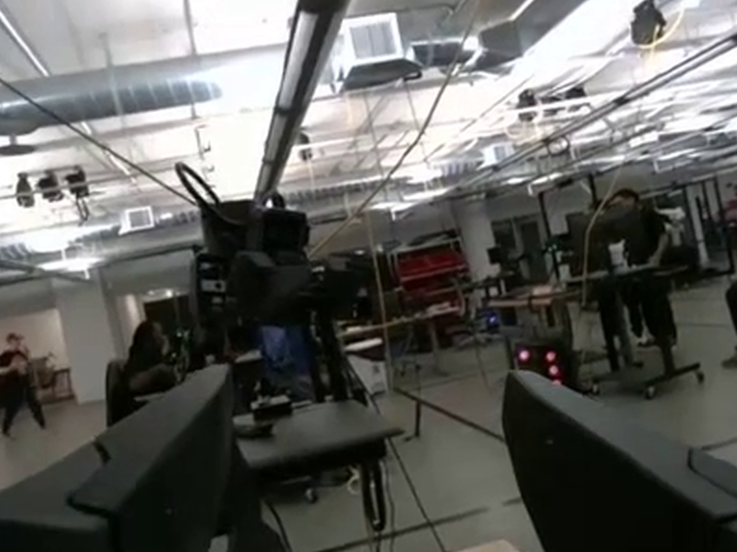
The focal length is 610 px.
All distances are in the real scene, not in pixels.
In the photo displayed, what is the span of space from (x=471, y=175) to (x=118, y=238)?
3361 millimetres

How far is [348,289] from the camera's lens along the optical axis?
1.794 feet

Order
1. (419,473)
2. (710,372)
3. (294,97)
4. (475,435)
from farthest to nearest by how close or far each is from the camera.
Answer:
(710,372), (475,435), (419,473), (294,97)

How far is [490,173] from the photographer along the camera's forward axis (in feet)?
19.627

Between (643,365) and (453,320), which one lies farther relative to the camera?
(453,320)

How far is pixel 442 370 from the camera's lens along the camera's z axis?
5.885m

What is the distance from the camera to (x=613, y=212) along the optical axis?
4955 mm

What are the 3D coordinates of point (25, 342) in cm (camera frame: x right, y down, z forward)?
(-299.4, 58.3, 500.3)

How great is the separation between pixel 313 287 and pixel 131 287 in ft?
16.971

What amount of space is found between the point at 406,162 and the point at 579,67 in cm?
169.4

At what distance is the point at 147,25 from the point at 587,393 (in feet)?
13.516

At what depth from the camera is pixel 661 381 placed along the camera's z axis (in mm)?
4709

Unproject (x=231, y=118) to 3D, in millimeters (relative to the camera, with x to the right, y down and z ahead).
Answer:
(-1156, -1330, 5034)

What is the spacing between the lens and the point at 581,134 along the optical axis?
598.7 cm

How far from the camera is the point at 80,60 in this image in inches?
144.85

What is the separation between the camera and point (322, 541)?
3.134m

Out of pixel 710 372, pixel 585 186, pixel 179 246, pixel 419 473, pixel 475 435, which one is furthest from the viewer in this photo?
pixel 585 186

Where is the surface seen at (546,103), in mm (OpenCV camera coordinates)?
(1622, -1592, 5760)

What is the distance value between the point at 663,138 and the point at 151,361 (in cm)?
514.2

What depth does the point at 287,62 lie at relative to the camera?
280.6cm

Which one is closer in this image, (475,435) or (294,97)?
(294,97)

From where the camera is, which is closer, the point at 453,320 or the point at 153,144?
the point at 153,144

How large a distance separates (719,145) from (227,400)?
22.935 ft
